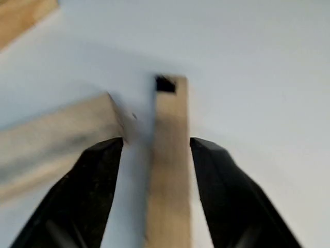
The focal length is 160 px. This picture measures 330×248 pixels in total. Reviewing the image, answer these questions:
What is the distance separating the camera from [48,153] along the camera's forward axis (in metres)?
0.11

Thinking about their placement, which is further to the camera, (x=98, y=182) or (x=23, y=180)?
(x=23, y=180)

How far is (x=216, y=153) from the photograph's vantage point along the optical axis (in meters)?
0.07

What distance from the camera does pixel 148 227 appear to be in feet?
0.28

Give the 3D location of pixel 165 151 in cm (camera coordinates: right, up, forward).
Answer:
(0.3, -1.3, 10.7)

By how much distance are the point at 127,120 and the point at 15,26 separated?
0.572ft

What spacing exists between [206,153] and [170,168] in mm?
34

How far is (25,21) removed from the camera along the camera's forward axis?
0.558 ft

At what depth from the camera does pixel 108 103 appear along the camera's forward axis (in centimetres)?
12.3

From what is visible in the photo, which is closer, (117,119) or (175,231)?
(175,231)

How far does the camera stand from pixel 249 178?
0.06 m

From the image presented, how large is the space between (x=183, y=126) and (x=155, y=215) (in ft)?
0.20

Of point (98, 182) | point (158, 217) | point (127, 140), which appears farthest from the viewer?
point (127, 140)

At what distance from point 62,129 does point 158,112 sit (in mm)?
70

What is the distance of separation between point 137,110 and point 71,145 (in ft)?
0.18

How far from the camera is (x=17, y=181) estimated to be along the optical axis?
10.0 cm

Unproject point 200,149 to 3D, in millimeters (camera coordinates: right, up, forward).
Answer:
(22, -9, 86)

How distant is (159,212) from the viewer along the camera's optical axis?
3.53 inches

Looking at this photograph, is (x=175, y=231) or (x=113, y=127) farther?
(x=113, y=127)

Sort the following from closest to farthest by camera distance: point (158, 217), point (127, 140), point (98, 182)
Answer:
1. point (98, 182)
2. point (158, 217)
3. point (127, 140)

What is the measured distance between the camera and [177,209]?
0.300 feet

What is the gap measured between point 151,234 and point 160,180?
0.094ft

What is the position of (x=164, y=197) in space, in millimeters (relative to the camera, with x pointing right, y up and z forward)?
(2, -39, 93)
